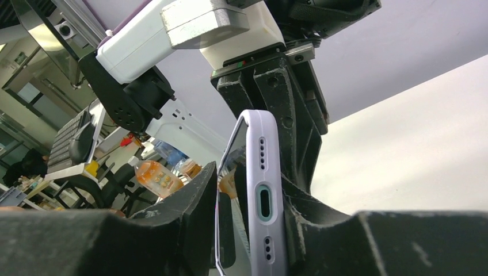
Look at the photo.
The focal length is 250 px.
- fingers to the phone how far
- 5.7 cm
